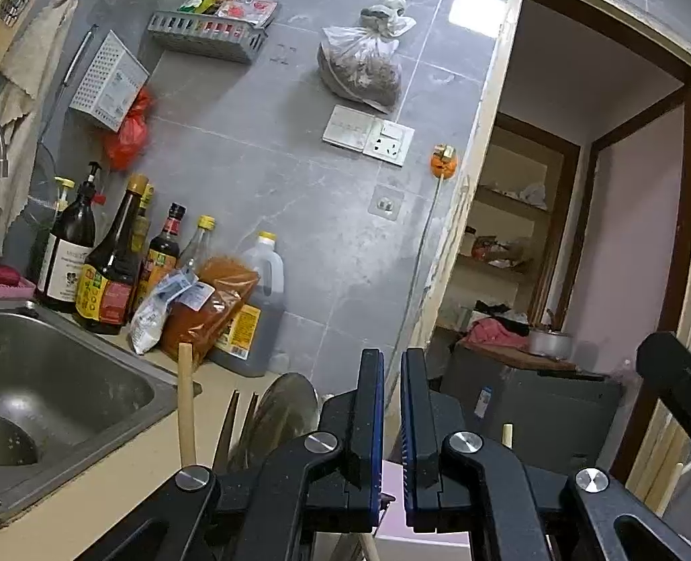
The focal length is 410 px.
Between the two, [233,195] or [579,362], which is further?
[579,362]

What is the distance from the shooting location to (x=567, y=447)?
3.743 feet

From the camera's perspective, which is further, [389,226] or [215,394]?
[389,226]

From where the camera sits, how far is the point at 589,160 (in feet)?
6.22

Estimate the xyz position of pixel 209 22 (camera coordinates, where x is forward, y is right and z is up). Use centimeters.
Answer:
(68.9, -29.3, 51.6)

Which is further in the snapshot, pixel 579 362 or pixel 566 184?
pixel 566 184

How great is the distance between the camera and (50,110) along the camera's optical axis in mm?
544

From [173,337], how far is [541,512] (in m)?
0.65

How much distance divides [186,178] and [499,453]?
33.24 inches

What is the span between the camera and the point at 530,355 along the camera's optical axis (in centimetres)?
131.1

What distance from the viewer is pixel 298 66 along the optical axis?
0.80 m

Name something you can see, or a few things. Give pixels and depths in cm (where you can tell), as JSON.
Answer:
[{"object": "white holder", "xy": [431, 549], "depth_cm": 14.7}, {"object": "sink", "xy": [15, 374]}]

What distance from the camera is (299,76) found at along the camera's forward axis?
2.611ft

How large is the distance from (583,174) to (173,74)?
204.9cm

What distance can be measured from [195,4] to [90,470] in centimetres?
85.5

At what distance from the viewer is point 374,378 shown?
0.11 meters

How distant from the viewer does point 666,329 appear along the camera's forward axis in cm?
87.2

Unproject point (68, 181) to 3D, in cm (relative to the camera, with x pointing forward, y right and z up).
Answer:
(63.8, -53.1, 17.6)
